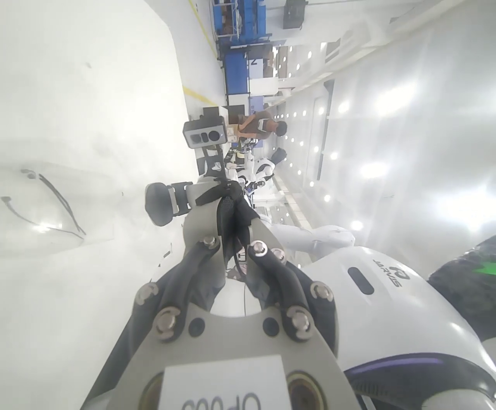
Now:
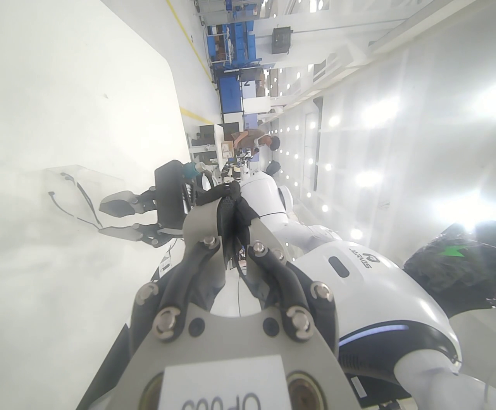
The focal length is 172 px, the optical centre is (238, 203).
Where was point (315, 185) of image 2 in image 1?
[319, 175]
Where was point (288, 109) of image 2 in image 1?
[297, 92]
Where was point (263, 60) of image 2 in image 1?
[273, 36]
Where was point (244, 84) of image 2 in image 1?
[251, 63]
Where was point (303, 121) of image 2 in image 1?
[311, 106]
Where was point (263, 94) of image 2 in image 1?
[271, 75]
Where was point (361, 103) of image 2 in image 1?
[375, 88]
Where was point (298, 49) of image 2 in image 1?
[312, 25]
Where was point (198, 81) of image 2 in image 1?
[201, 57]
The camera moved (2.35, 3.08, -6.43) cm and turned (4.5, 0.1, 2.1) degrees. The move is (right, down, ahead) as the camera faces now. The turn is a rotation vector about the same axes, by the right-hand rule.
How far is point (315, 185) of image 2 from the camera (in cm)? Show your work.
Same point in image 1: (319, 175)
Lens distortion: small
With the camera's turn undone = (319, 175) rotated by (-4.5, -0.1, -2.1) degrees = (317, 186)
Parallax in x = 317 - 315 = 2 px, too small to triangulate
Depth ~ 581.9 cm
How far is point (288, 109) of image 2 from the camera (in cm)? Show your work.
Same point in image 1: (297, 92)
Lens distortion: small
With the camera's turn undone = (297, 92) rotated by (-4.5, -0.1, -2.1) degrees = (290, 108)
Parallax in x = 290 - 288 = 2 px, too small to triangulate
Depth ~ 631.1 cm
